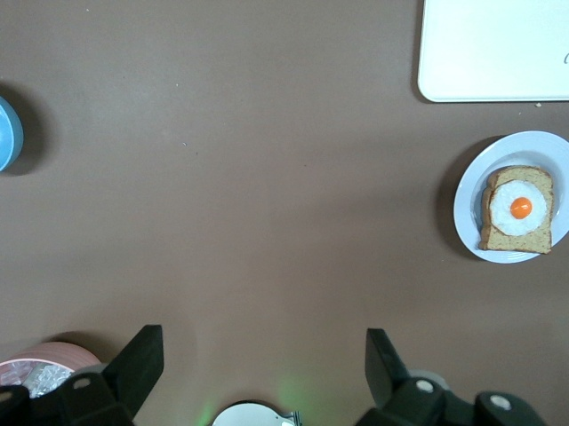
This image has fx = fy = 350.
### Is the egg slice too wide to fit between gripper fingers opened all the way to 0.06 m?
Yes

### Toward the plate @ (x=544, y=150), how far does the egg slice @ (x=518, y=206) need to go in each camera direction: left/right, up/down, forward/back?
0.034 m right; 0.087 m up; 0.009 m back

